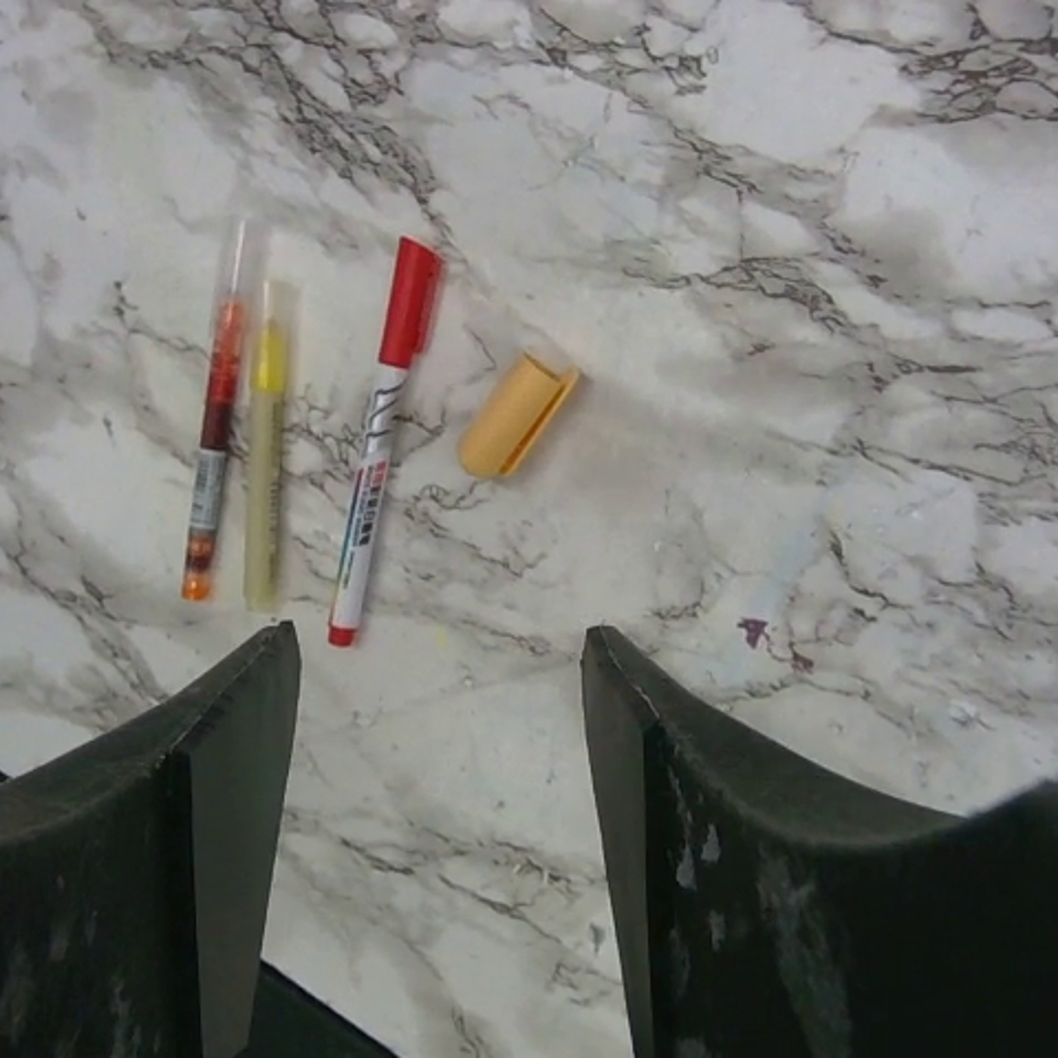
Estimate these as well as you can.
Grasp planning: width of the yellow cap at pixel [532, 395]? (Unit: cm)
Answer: 1.9cm, roughly.
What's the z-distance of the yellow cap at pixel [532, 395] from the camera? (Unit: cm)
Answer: I'd estimate 26.5cm.
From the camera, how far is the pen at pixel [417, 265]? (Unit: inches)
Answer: 11.1in, roughly.
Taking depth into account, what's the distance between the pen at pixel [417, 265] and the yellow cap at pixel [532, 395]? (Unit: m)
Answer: 0.061m or so.
